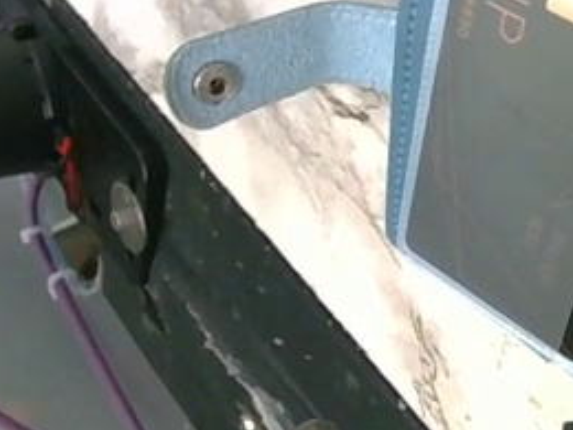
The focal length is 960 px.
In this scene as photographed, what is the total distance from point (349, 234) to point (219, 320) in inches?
4.39

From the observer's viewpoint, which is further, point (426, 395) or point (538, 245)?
point (426, 395)

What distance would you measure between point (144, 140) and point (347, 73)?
0.179 meters

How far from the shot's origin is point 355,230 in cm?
28.3

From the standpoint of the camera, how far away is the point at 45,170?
1.505ft

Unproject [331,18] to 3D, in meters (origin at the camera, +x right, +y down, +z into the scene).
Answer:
(0.011, -0.043, 0.221)

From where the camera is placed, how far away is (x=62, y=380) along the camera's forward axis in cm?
59.3

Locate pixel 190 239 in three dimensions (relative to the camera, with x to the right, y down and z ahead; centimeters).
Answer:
(-3.6, 1.0, 39.1)

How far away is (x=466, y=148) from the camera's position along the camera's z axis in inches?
8.09

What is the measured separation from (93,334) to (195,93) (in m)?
0.317

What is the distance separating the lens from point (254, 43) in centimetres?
21.8

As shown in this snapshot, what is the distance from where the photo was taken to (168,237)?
40.7 centimetres

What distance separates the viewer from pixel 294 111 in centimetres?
29.7

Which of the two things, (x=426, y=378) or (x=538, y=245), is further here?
(x=426, y=378)

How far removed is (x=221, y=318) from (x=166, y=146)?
2.71 inches

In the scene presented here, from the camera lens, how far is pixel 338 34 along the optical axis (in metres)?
0.222

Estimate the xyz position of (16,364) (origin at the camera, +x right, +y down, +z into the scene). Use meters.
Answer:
(-0.175, 0.101, 0.678)

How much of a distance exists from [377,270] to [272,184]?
5.7 centimetres

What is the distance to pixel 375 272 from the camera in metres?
0.279

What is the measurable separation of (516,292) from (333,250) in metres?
0.096
